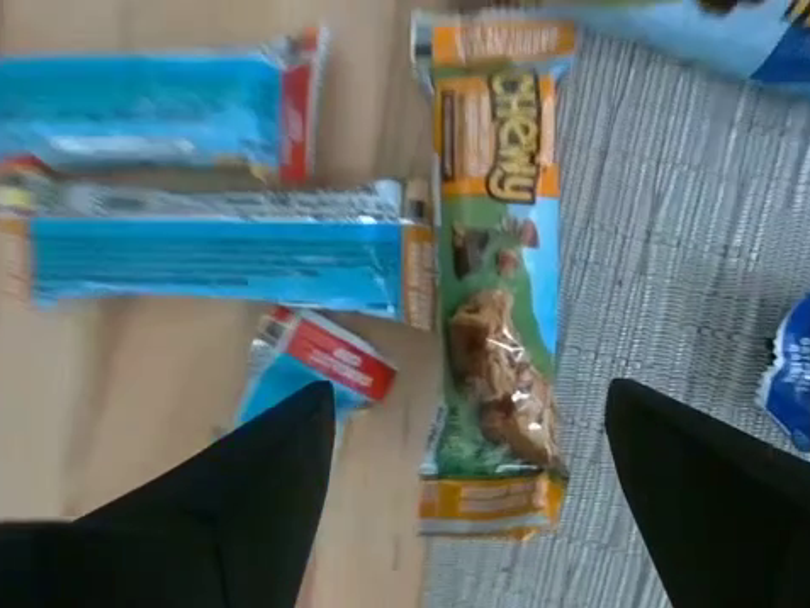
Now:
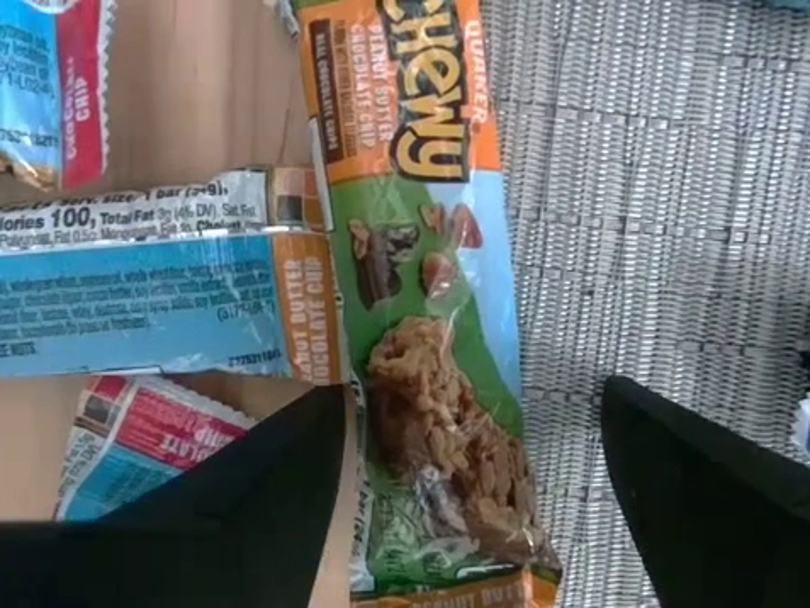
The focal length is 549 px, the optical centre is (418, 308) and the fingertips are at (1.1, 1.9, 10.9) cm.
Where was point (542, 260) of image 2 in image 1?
[587, 256]
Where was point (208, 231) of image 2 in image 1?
[363, 219]
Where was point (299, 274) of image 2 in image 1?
[417, 253]
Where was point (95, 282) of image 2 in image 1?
[288, 242]
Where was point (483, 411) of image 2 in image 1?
[527, 359]
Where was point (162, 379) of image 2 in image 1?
[316, 314]
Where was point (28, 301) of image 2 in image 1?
[244, 252]
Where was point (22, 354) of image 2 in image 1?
[239, 285]
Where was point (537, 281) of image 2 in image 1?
[582, 270]
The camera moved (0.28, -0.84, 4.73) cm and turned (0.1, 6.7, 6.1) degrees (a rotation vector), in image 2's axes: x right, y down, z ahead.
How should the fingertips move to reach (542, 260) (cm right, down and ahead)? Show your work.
Same point in image 1: (587, 256)
Lens distortion: small
With the camera's turn undone = (587, 256) rotated by (-0.1, -6.7, -6.1) degrees = (513, 245)
Disparity in x = 513 - 542 = -29 px
Pixels from centre = 513 - 418 = 95 px
Depth = (focal length * move right - pixels from centre * move ahead) / disparity = (549 * 0.28 - 95 * 4.73) / (-29) = (153.72 - 449.35) / (-29) = -295.63 / (-29) = 10.2 cm
Right of the camera = (x - centre x) * depth / focal length = (542 - 418) * 10.2 / 549 = 2.3 cm
Down from the camera = (y - centre y) * depth / focal length = (260 - 308) * 10.2 / 549 = -0.9 cm
From the fingertips = (right, down, depth) - fingertips = (2.3, -0.9, 10.2) - (1.1, 1.9, 10.9) = (1.2, -2.8, -0.7) cm
If I closed now, would that point be between the fingertips? no
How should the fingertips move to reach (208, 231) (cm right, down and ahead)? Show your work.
Same point in image 1: (363, 219)
Lens distortion: small
With the camera's turn undone = (363, 219) rotated by (-0.1, -6.7, -6.1) degrees = (288, 228)
Disparity in x = 288 - 208 = 80 px
Pixels from centre = 288 - 418 = -130 px
Depth = (focal length * move right - pixels from centre * move ahead) / disparity = (549 * 0.28 - (-130) * 4.73) / 80 = (153.72 - (-614.9)) / 80 = 768.62 / 80 = 9.6 cm
Right of the camera = (x - centre x) * depth / focal length = (208 - 418) * 9.6 / 549 = -3.7 cm
Down from the camera = (y - centre y) * depth / focal length = (231 - 308) * 9.6 / 549 = -1.3 cm
From the fingertips = (right, down, depth) - fingertips = (-3.7, -1.3, 9.6) - (1.1, 1.9, 10.9) = (-4.8, -3.2, -1.3) cm
If I closed now, would that point be between the fingertips? no
